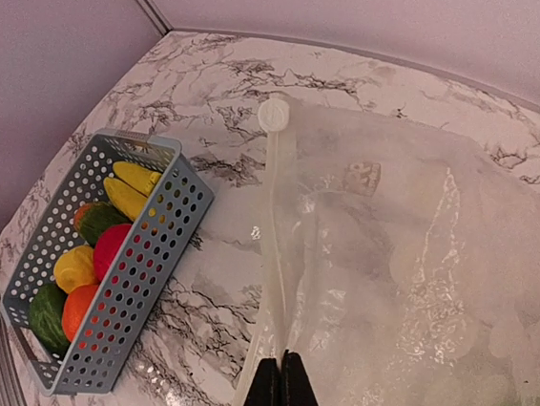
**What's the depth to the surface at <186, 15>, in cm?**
About 66.5 cm.

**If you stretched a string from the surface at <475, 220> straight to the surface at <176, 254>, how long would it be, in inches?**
About 11.6 in.

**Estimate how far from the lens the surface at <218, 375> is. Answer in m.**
About 0.269 m.

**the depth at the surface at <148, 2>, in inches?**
About 27.7 in.

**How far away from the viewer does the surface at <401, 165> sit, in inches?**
About 11.7 in.

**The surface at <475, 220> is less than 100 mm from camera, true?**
No.

